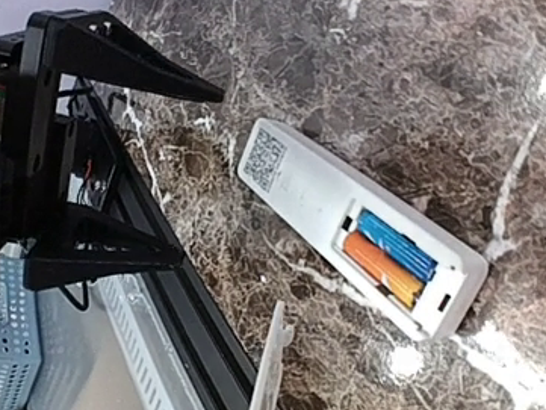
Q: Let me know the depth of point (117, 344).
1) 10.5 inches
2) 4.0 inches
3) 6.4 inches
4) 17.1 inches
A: 4
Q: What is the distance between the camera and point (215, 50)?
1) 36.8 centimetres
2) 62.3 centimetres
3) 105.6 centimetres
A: 1
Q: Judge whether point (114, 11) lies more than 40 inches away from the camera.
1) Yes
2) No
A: 2
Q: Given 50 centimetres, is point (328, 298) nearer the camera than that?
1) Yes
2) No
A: 1
